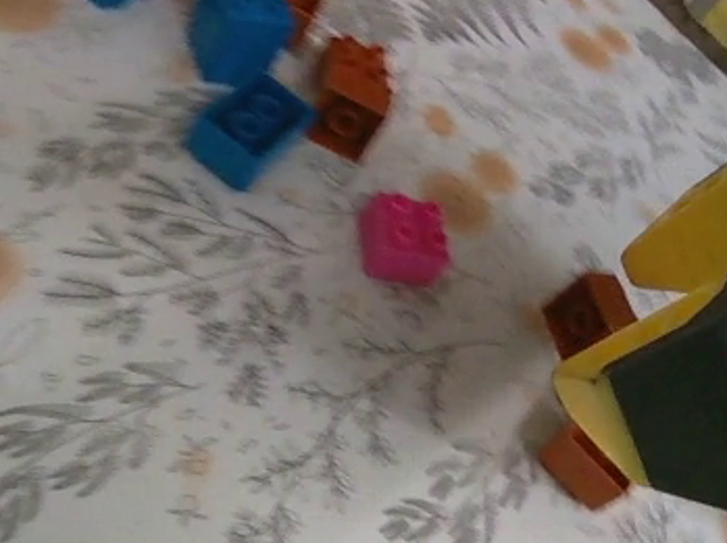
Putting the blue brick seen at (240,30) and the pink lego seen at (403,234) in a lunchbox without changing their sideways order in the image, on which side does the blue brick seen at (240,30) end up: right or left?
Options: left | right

left

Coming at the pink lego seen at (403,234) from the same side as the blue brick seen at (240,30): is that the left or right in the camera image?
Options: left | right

left

